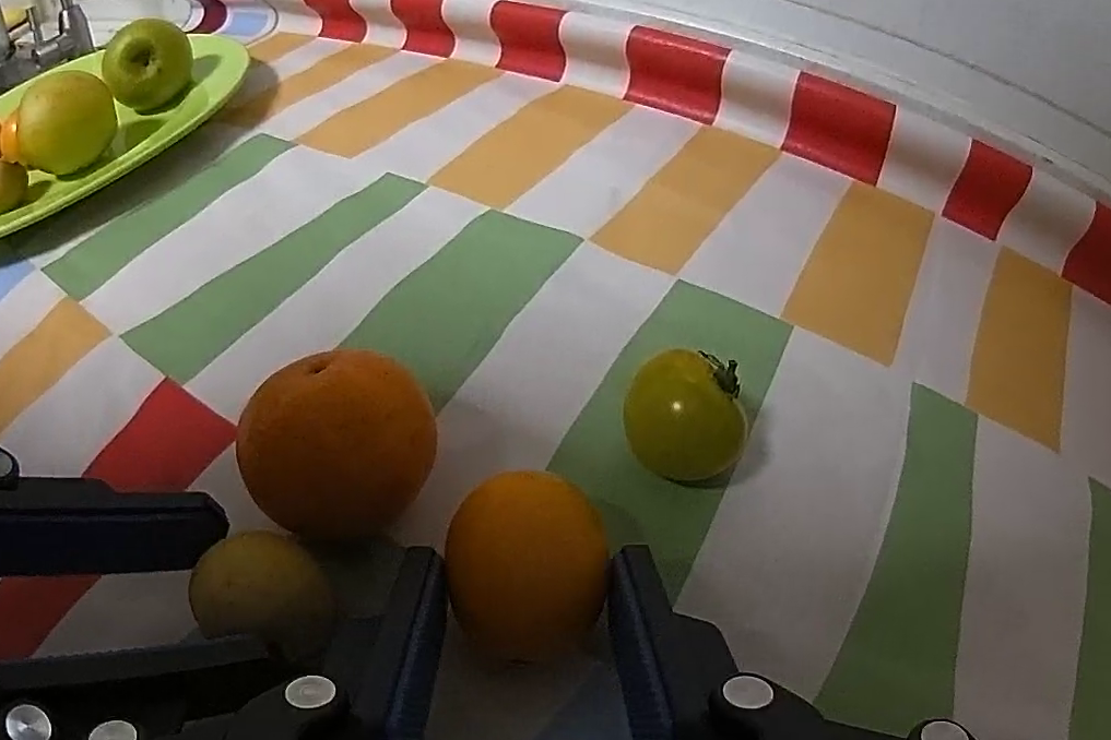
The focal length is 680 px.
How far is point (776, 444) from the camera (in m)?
0.160
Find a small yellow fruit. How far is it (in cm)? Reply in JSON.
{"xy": [261, 595], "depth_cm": 10.8}
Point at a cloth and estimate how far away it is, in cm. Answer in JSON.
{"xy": [736, 202], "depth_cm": 23.3}
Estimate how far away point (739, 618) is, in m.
0.130
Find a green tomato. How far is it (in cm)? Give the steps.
Pixel: (684, 415)
Opposite edges: (685, 348), (685, 486)
Apparent size = 486 - 348 = 138 px
Real size ≈ 3.0 cm
Distance = focal length * real size / apparent size = 680 * 3.0 / 138 = 14.8 cm
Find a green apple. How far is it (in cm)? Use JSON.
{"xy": [146, 62], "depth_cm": 26.8}
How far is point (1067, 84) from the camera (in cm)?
18.6
